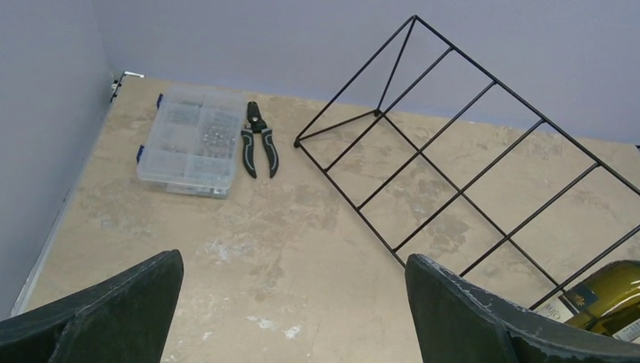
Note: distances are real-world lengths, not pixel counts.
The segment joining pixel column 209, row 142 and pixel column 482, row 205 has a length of 48.1 cm.
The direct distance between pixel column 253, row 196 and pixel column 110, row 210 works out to 20.7 cm.
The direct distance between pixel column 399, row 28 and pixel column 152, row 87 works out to 45.6 cm.
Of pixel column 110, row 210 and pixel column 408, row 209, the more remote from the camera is pixel column 408, row 209.
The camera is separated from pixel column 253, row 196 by 60.3 cm.
